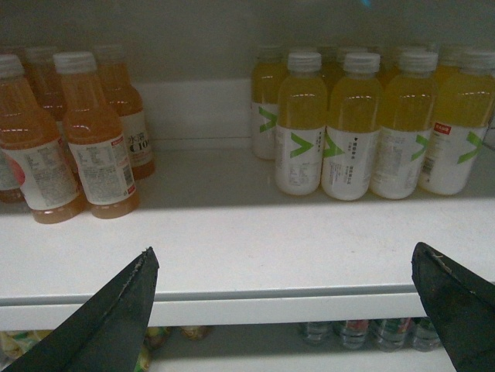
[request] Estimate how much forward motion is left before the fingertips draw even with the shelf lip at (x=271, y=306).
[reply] around 133 millimetres
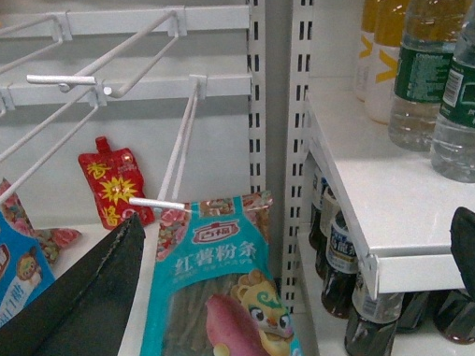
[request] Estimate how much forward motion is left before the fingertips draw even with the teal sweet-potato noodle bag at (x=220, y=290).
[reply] around 257 millimetres
